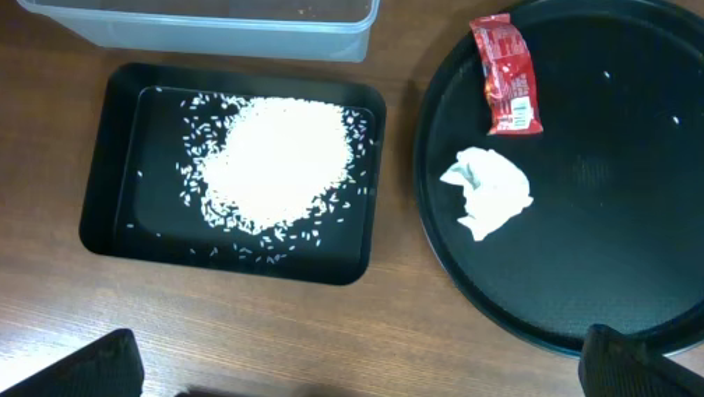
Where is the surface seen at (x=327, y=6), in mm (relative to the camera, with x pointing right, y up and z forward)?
(-26, 204, 478)

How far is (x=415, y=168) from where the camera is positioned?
432 millimetres

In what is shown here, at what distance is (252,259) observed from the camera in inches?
17.66

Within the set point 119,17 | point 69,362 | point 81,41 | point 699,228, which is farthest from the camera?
point 81,41

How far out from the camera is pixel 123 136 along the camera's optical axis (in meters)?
0.461

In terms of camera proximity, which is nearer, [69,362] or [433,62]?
[69,362]

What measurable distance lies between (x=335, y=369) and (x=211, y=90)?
0.305 m

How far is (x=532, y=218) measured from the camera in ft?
1.439

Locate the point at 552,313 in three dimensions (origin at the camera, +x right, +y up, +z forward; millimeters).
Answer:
(191, -110, 427)

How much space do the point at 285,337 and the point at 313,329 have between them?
0.028 m

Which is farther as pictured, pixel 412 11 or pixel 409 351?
pixel 412 11

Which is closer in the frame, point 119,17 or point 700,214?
point 119,17

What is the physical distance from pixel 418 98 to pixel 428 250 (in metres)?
0.154

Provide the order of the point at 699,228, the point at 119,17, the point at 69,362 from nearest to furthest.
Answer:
1. the point at 69,362
2. the point at 119,17
3. the point at 699,228

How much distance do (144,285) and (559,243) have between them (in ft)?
1.337

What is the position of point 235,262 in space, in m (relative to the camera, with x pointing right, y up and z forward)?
(-0.114, -0.062, 0.449)

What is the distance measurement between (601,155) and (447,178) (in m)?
0.156

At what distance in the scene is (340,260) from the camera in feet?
1.457

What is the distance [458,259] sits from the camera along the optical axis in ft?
1.434

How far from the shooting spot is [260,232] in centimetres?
45.1

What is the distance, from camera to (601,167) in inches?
17.34

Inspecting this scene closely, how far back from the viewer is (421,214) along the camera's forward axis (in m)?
0.425

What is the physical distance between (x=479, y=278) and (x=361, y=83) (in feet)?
0.751
